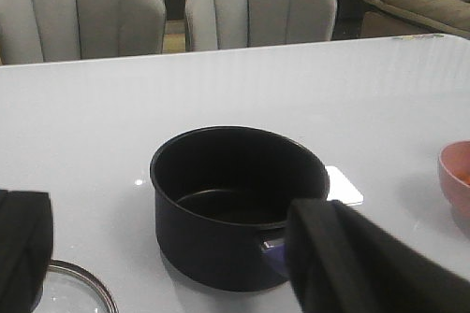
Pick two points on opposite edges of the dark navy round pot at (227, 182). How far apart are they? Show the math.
True size ~ 17.6 cm
Edges: (190, 278), (262, 130)
Apparent size = sqrt((262 - 190)**2 + (278 - 130)**2) = 165 px
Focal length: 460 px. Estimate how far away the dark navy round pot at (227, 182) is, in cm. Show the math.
Depth = focal length * true size / apparent size = 460 * 17.6 / 165 = 49.1 cm
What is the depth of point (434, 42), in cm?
106.4
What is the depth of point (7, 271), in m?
0.080
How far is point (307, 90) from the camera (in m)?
0.824
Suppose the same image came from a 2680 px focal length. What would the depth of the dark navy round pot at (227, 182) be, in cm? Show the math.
Depth = focal length * true size / apparent size = 2680 * 17.6 / 165 = 285.9 cm
